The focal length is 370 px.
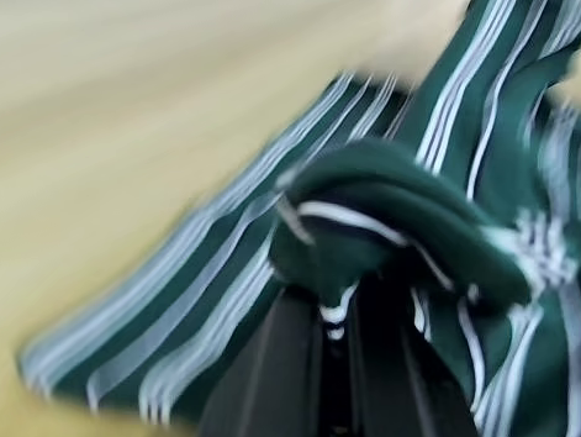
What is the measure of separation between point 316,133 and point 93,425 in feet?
0.661

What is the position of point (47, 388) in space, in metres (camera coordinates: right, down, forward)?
(-0.080, 0.056, 0.120)

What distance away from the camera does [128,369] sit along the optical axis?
5.07 inches

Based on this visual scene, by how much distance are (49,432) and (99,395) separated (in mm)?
16

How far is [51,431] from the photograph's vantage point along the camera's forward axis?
110 mm

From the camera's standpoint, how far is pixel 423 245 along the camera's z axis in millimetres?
70

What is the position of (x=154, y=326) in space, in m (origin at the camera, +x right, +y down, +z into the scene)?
(-0.053, 0.042, 0.142)

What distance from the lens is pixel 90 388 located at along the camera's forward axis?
12.2 cm

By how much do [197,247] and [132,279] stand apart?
0.031 metres

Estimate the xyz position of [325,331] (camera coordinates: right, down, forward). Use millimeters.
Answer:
(6, 20, 65)

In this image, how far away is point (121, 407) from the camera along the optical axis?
0.391ft

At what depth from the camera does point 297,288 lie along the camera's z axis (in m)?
0.070

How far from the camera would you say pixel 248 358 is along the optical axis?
0.061 meters

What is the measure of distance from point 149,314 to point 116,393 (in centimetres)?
3.2

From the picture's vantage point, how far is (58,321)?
13.9 cm

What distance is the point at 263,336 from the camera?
0.204ft

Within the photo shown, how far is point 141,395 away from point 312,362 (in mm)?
93

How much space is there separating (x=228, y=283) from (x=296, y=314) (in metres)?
0.100
